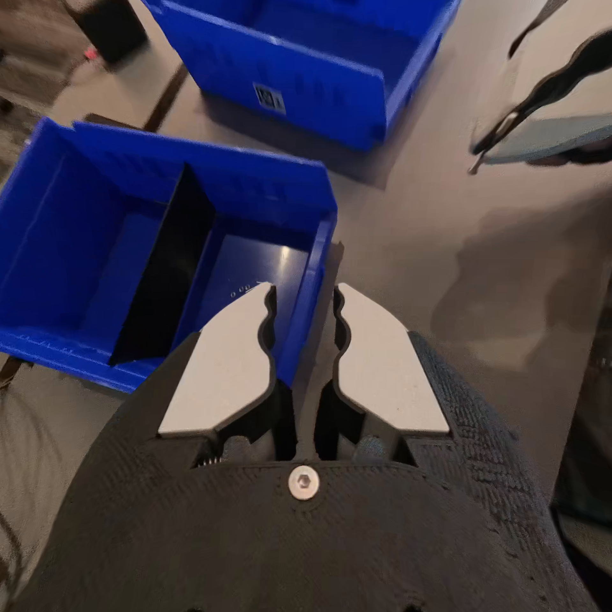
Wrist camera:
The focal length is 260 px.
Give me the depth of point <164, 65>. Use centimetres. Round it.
Roughly 38 cm from the viewpoint.
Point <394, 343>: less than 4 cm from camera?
no
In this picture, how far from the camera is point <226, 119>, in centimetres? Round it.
The depth is 35 cm.
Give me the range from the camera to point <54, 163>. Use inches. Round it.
Roughly 10 in.
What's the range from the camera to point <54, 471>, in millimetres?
The camera is 285 mm from point <54, 471>.
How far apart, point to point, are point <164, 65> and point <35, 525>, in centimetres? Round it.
I get 60 cm.
